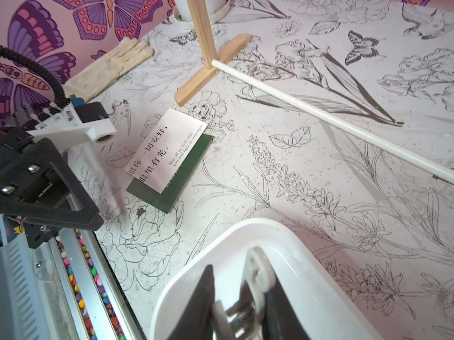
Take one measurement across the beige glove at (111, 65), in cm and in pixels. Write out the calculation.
Real span ~ 22.6 cm
Endpoints: (71, 94), (145, 41)
Span in the image = sqrt((145 - 71)**2 + (94 - 41)**2) = 91 px
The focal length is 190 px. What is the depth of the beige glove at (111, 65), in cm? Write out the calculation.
Distance from the camera = focal length * real span / span in the image = 190 * 22.6 / 91 = 47.2 cm
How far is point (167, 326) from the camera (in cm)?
18.4
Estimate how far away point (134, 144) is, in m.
0.37
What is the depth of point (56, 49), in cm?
49.6
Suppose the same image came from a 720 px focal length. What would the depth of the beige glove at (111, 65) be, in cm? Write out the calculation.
Distance from the camera = focal length * real span / span in the image = 720 * 22.6 / 91 = 178.8 cm
